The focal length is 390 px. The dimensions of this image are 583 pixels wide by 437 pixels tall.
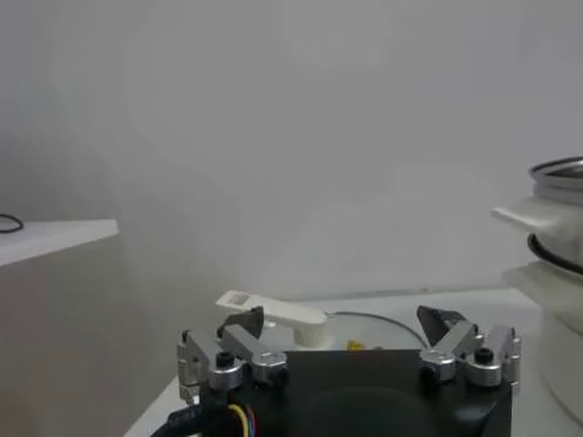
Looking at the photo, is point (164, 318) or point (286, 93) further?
point (164, 318)

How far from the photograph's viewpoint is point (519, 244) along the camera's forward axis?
61.4cm

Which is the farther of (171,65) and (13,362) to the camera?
(13,362)

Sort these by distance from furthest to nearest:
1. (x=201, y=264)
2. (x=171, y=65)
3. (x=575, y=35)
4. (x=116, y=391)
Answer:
(x=116, y=391) > (x=201, y=264) > (x=171, y=65) > (x=575, y=35)

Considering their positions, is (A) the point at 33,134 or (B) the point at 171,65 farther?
(A) the point at 33,134

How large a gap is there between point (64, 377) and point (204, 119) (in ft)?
2.16

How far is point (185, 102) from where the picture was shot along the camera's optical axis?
0.69m

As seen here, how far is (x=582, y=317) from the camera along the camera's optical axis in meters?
0.27

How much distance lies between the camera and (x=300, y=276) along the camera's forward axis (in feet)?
2.34

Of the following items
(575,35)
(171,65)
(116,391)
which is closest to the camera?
(575,35)

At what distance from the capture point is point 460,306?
59.0cm

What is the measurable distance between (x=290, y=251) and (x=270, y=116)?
0.773 ft

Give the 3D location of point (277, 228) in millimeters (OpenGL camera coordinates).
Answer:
(-24, -18, -702)

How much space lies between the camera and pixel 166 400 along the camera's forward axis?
1.494ft

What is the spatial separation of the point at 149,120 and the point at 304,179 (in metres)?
0.30

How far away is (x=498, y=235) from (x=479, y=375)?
54.2 centimetres

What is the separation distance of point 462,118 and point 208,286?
0.54m

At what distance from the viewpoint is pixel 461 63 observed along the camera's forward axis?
1.887 ft

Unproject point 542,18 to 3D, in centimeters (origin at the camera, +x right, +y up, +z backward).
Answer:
(36.4, 29.1, -53.8)

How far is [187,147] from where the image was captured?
0.70 m

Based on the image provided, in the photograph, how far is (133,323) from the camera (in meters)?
0.82

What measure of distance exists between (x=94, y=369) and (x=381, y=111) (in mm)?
797

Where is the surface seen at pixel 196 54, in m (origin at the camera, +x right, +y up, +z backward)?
(-0.157, 0.273, -0.663)
